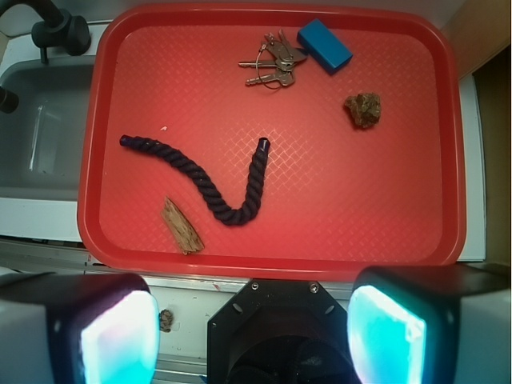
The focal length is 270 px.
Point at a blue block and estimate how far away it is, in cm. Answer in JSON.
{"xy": [326, 45], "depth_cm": 28.9}
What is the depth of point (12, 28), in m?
0.327
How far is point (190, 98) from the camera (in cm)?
30.0
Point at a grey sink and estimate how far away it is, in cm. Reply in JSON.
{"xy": [39, 136], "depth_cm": 32.5}
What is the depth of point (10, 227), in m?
0.317
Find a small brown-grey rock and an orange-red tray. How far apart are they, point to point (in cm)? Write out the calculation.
Small brown-grey rock: at (365, 109), depth ~ 27.0 cm
Orange-red tray: at (383, 225), depth ~ 28.1 cm
Difference across the image ~ 12.5 cm
Depth difference = 28.1 - 27.0 = 1.1 cm
Straight-line distance = sqrt(difference across the image**2 + depth difference**2) = sqrt(12.5**2 + 1.1**2) = 12.5 cm
